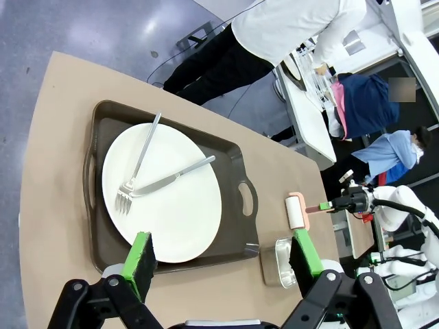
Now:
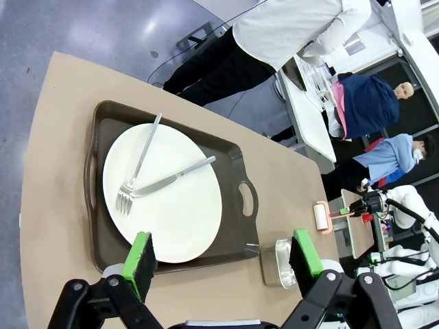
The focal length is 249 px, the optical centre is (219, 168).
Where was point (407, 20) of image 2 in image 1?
[407, 20]
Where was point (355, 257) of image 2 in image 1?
[355, 257]
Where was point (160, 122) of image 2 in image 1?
[159, 121]
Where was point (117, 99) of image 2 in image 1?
[117, 98]
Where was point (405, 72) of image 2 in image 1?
[405, 72]
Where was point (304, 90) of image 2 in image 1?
[304, 90]
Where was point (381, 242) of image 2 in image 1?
[381, 242]
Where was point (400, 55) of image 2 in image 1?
[400, 55]
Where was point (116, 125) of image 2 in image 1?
[115, 125]
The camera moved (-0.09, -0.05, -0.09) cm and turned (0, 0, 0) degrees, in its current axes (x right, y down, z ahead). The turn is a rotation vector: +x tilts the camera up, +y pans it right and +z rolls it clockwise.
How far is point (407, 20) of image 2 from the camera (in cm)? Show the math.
Match in image 1: (407, 20)
Lens distortion: too large to triangulate
Depth by eye ≈ 274.3 cm
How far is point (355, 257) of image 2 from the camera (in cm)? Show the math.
Match in image 1: (355, 257)
Lens distortion: too large to triangulate
Depth by eye ≈ 171.9 cm
